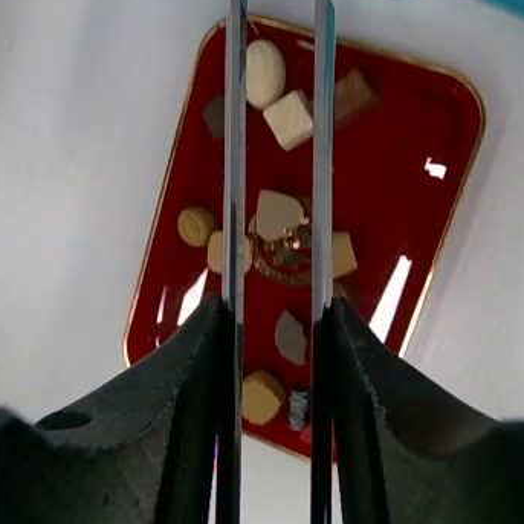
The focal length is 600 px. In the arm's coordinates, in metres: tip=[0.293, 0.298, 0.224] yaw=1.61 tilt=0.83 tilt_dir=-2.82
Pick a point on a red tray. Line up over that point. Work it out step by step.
Red tray: pixel (402, 158)
Where the gripper would land: (386, 236)
Offset right in the picture ≈ 0.009 m
Offset up in the picture ≈ 0.045 m
Picture right, in the arm's axes = (cos(yaw), sin(yaw)) = (cos(1.61), sin(1.61)) = (-0.039, 0.999)
Picture up, in the arm's axes = (-sin(yaw), cos(yaw)) = (-0.999, -0.039)
Move = offset right × picture right + offset up × picture up = 0.009 × (-0.039, 0.999) + 0.045 × (-0.999, -0.039) = (-0.045, 0.007) m
Goal = tip + move = (0.293, 0.298) + (-0.045, 0.007) = (0.248, 0.305) m
Distance to move = √((-0.045)² + 0.007²) = 0.046 m
Lined up to begin with (within 0.02 m)? 0.046 ≥ 0.02, so no
